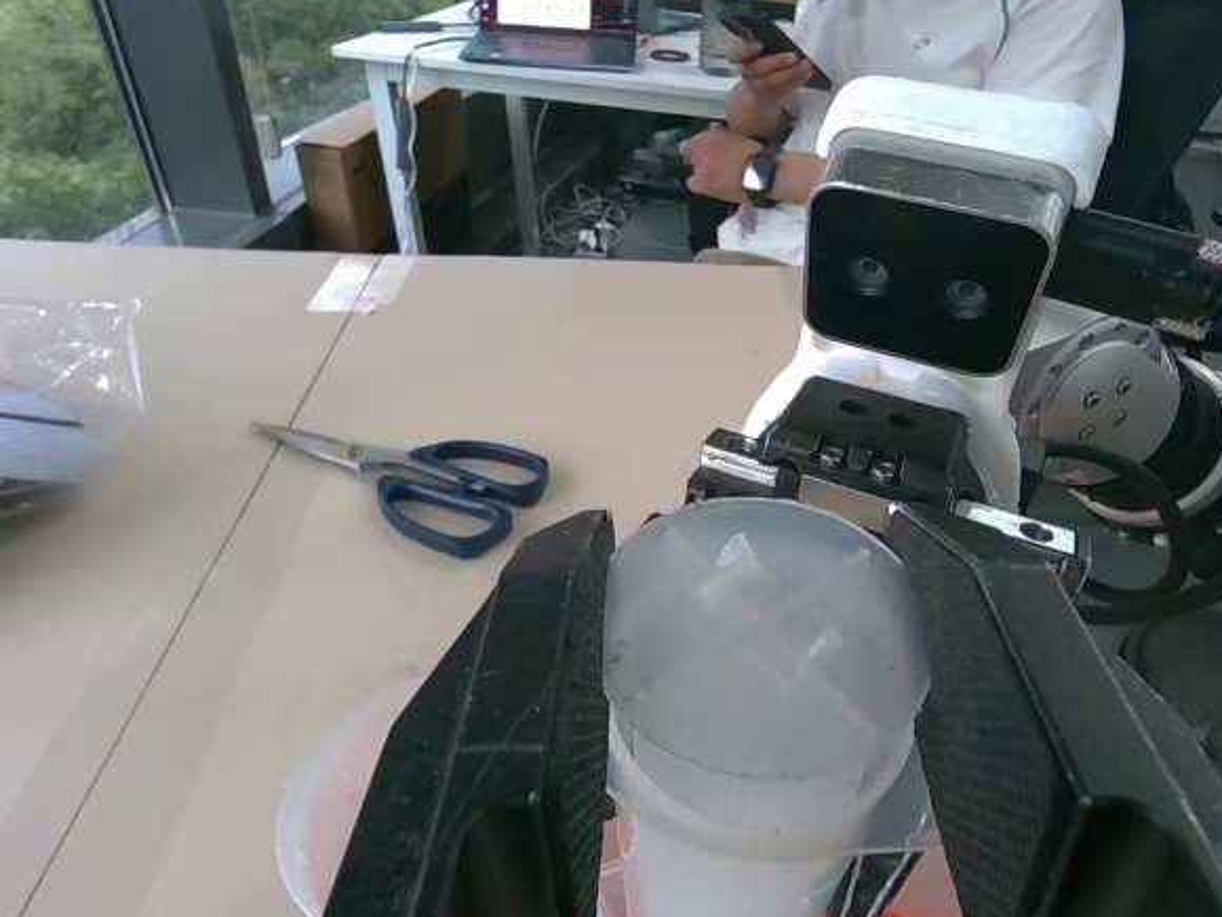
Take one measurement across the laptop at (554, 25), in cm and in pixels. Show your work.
Physical span ≈ 25.7 cm
Opposite edges: (481, 25), (635, 25)
Span in the image = 635 - 481 = 154 px
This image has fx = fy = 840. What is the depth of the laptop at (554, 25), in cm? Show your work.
Depth = focal length × physical span / span in the image = 840 × 25.7 / 154 = 140.2 cm
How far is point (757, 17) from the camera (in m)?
0.894
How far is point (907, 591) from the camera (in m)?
0.098
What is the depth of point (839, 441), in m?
0.152
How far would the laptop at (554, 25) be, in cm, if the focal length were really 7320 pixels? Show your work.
Depth = focal length × physical span / span in the image = 7320 × 25.7 / 154 = 1221.6 cm
